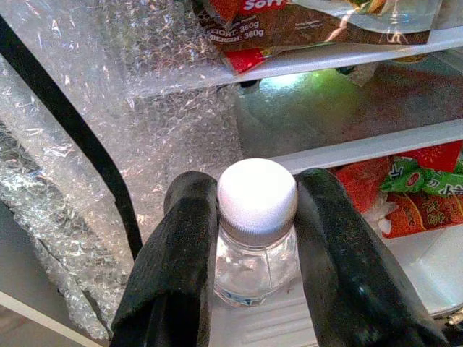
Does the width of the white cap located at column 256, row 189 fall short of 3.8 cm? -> Yes
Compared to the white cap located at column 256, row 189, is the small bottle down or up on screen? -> Down
